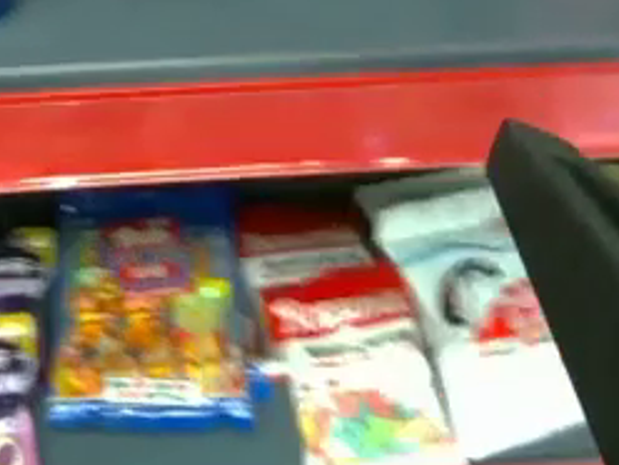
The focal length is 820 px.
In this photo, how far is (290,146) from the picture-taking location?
0.34 metres

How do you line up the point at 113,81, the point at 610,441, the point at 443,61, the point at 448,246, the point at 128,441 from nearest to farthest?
the point at 610,441 → the point at 113,81 → the point at 443,61 → the point at 128,441 → the point at 448,246

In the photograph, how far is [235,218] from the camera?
2.577ft

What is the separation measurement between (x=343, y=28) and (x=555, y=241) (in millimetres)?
244

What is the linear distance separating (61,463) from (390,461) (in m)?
0.25

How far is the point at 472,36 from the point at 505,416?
0.43 m

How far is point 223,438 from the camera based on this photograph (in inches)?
25.63

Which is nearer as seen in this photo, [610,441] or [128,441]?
[610,441]

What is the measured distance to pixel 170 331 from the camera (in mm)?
670

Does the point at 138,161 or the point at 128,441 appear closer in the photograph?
the point at 138,161

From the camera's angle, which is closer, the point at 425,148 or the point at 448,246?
the point at 425,148

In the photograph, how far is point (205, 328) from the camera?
680 mm

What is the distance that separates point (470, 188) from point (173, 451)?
359mm

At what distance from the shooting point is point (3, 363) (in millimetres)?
640

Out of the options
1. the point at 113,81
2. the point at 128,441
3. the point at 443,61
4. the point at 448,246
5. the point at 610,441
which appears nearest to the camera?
the point at 610,441

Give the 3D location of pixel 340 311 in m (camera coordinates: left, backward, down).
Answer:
(-0.022, -0.700, 0.064)

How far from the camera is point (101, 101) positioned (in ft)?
1.00

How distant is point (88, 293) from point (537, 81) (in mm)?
438

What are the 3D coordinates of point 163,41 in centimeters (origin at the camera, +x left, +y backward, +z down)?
(5.9, -32.4, -7.7)

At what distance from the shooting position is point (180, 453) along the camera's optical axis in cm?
63.8

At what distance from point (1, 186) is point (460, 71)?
0.622 ft

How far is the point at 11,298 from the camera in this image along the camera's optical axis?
0.67m

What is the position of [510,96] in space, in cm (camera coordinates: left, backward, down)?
(-7.7, -35.1, -5.5)
